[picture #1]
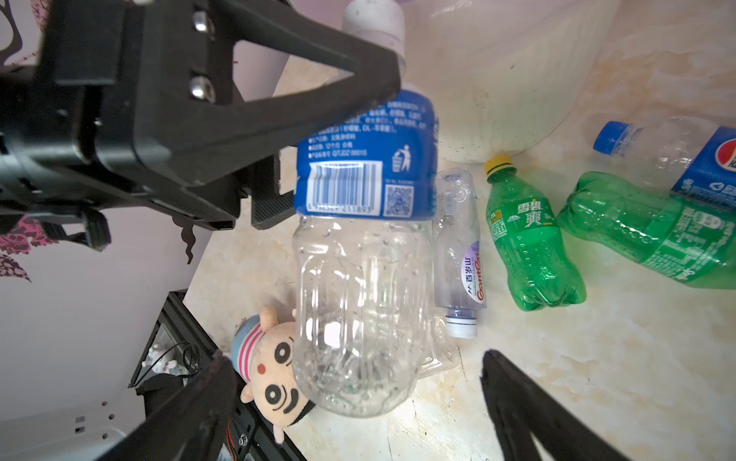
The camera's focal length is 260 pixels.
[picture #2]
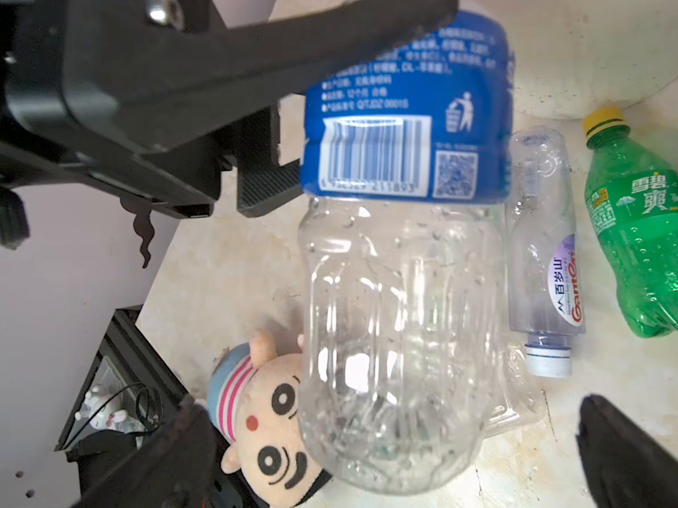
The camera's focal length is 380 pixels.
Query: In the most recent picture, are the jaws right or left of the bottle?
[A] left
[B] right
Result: A
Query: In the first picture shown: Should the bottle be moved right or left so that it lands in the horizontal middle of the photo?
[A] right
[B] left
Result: B
